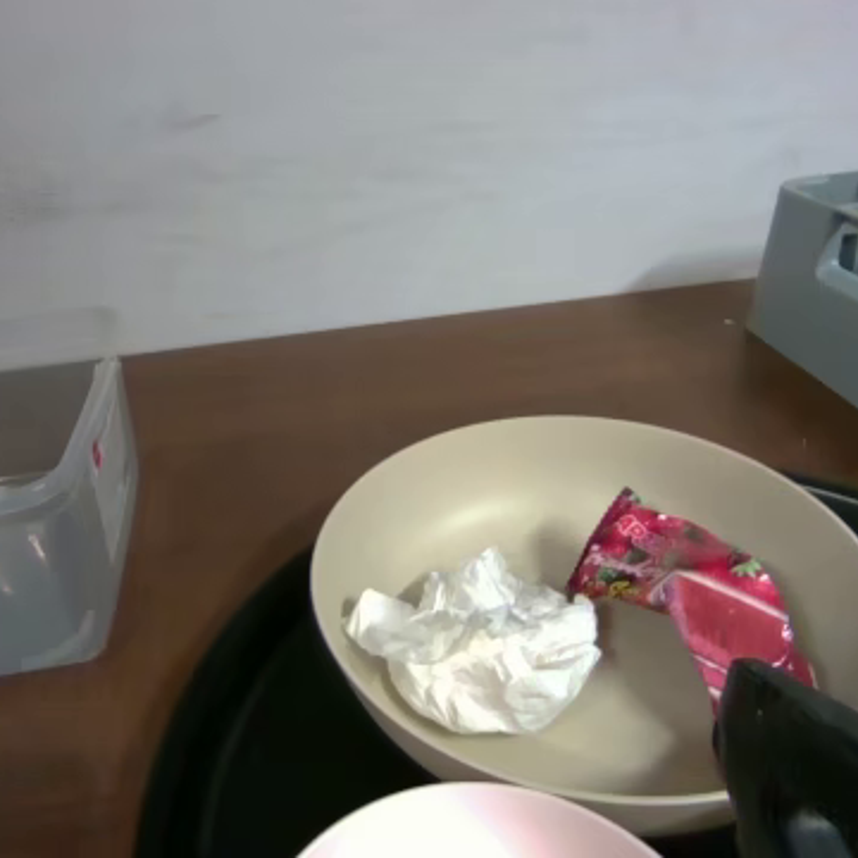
- Is the statement 'the red wrapper near (656, 563) is to the left of the gripper, as the camera sees it' false or true? Answer in JSON.
- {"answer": "false"}
- Is the red wrapper near (656, 563) closest to the right or left edge of the photo? Answer in JSON.
- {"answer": "right"}
